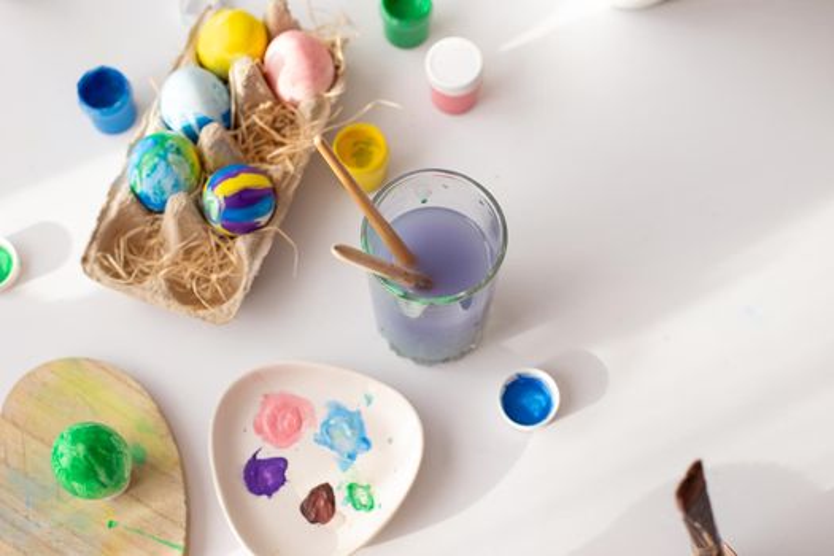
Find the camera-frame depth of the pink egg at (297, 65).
around 86.2 cm
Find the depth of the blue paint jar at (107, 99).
around 90.2 cm
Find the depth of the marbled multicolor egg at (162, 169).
around 83.5 cm
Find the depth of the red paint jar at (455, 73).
around 88.4 cm
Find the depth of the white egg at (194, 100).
around 85.0 cm
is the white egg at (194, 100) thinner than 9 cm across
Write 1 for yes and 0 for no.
1
